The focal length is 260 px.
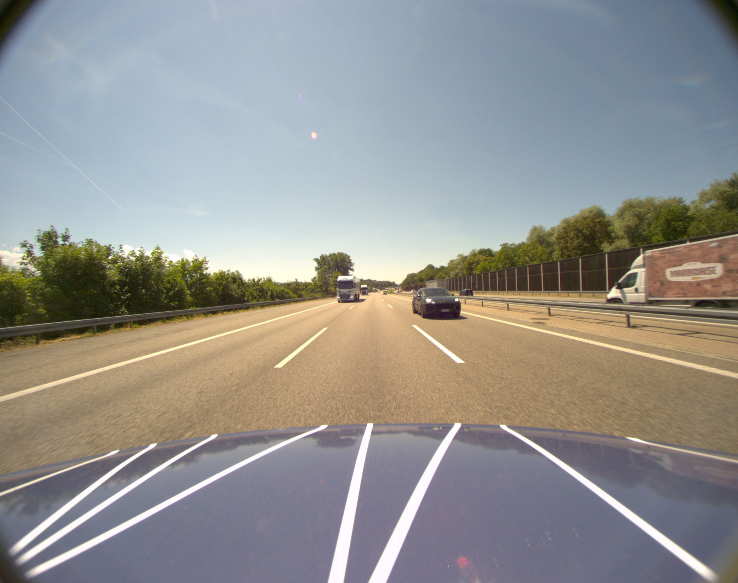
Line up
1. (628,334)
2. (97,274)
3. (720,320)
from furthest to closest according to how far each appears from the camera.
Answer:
(97,274)
(628,334)
(720,320)

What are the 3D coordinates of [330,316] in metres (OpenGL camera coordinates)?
(-2.69, -1.49, -17.74)

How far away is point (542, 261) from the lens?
46853 millimetres

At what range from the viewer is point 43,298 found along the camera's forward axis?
1246 cm

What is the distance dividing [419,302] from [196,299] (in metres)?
23.3

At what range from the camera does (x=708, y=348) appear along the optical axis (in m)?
6.40

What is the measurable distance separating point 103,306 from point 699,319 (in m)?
26.9

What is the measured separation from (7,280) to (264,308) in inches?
726

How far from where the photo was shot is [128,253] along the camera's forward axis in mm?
16788

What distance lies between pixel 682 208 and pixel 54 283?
48899 mm

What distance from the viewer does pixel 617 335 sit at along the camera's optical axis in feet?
27.3

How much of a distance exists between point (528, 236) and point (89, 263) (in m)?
77.0

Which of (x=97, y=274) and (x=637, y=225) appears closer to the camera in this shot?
(x=97, y=274)

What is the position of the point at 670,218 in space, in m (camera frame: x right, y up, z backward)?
(29.95, 7.59, -25.88)

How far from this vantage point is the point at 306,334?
34.4ft

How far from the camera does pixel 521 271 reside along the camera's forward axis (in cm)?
4992

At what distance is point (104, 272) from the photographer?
1461 centimetres

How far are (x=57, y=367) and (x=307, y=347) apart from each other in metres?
6.08

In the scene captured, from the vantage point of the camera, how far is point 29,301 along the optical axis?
11286 mm

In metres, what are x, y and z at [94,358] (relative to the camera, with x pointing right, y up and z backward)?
(-7.79, -1.81, -7.30)

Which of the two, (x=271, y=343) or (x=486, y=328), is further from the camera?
(x=486, y=328)

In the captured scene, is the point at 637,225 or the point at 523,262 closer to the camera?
the point at 637,225

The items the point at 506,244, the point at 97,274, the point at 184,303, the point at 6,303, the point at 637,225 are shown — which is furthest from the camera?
the point at 506,244
